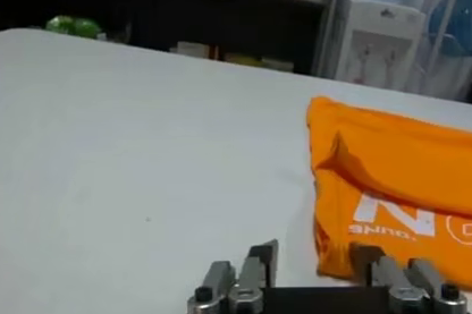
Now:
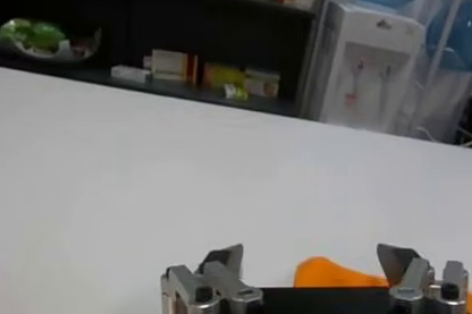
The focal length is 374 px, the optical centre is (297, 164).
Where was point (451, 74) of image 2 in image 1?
[452, 60]
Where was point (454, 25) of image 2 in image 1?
[453, 13]
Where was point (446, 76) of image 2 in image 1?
[448, 63]
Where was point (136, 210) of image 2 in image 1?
[211, 117]
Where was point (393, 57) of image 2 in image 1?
[396, 43]
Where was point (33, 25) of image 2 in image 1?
[74, 21]
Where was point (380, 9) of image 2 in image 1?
[384, 0]
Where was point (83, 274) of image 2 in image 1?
[190, 140]
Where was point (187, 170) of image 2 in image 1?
[238, 101]
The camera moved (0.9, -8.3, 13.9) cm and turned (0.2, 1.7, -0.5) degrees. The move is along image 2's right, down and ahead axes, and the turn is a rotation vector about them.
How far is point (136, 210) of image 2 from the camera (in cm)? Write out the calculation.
Match in image 1: (211, 117)
Lens distortion: small
With the camera's turn undone = (211, 117) rotated by (-0.2, -1.7, 0.5) degrees = (200, 117)
Parallax in y = 117 - 210 = -93 px
Pixels from centre = 117 - 164 = -47 px
Depth = (focal length * move down - pixels from centre * move ahead) / parallax = (374 * (-8.3) - (-47) * 13.9) / (-93) = (-3104.2 - (-653.3)) / (-93) = -2450.9 / (-93) = 26.4 cm
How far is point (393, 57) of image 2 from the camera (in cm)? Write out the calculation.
Match in image 1: (396, 43)
Lens distortion: small
With the camera's turn undone = (396, 43) rotated by (-0.2, -1.7, 0.5) degrees = (385, 46)
Parallax in y = 46 - 57 = -11 px
Pixels from centre = 46 - 164 = -118 px
Depth = (focal length * move down - pixels from centre * move ahead) / parallax = (374 * (-8.3) - (-118) * 13.9) / (-11) = (-3104.2 - (-1640.2)) / (-11) = -1464 / (-11) = 133.1 cm
